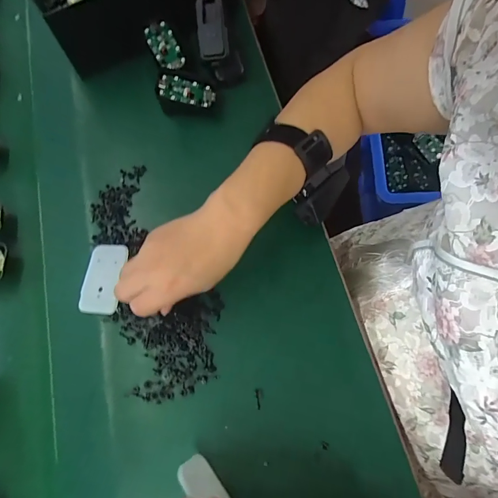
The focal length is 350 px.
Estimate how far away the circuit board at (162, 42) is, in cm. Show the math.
Endpoints: (152, 22), (176, 70)
Physical size ≈ 6.6 cm
Size in pixels = √((176 − 152)² + (70 − 22)²) = 54 px
Depth = focal length × physical size / size in pixels = 350 × 6.6 / 54 = 42.8 cm
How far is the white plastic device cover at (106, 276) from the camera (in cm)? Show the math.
Endpoints: (111, 244), (95, 314)
Physical size ≈ 7.2 cm
Size in pixels = √((111 − 95)² + (314 − 244)²) = 72 px
Depth = focal length × physical size / size in pixels = 350 × 7.2 / 72 = 35.0 cm
